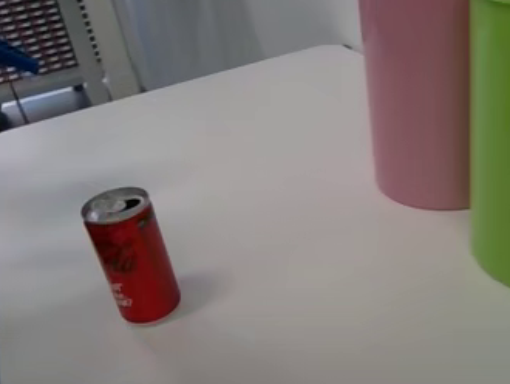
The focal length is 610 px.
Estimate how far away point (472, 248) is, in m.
0.527
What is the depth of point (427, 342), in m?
0.448
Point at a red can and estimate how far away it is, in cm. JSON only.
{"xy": [127, 236], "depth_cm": 44.7}
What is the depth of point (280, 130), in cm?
79.7
